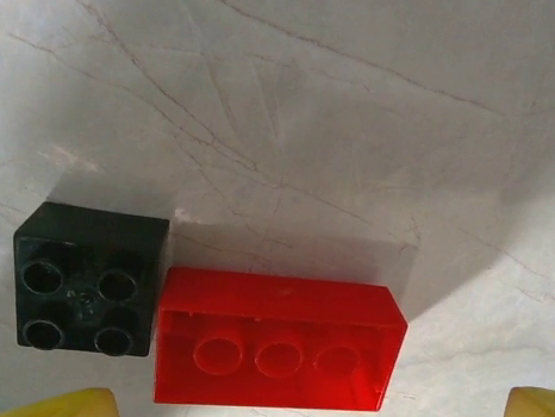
If someone blew on the black cube located at x=88, y=281 from the side facing away from the middle of the photo, which way would it drift in the image, left or right? Answer: Right
Scanning the image left to right, which of the black cube located at x=88, y=281 or the red brick located at x=279, y=343 would the arm reach last? Answer: The red brick
